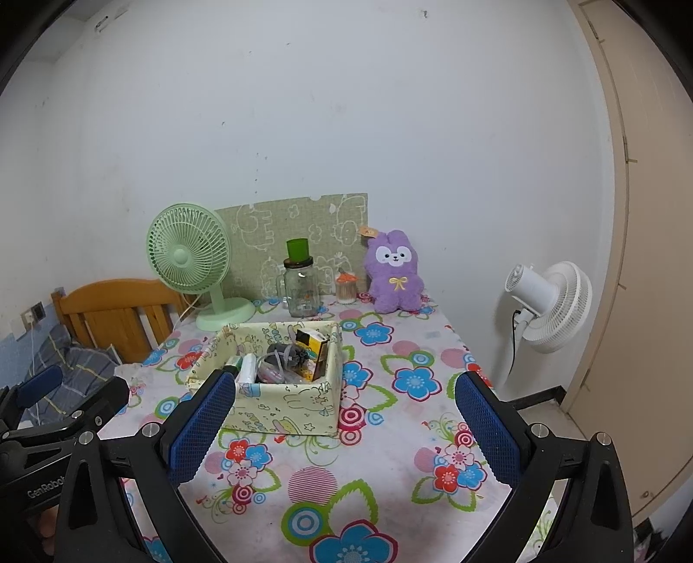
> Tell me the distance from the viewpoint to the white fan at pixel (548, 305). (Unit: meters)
Approximately 0.594 meters
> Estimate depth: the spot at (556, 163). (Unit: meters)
Approximately 0.619 meters
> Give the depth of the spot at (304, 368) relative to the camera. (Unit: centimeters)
Approximately 39.3 centimeters
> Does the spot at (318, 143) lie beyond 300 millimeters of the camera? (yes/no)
Yes
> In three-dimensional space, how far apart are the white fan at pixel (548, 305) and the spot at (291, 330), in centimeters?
Approximately 68.5 centimeters
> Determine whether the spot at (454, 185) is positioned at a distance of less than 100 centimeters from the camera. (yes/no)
Yes
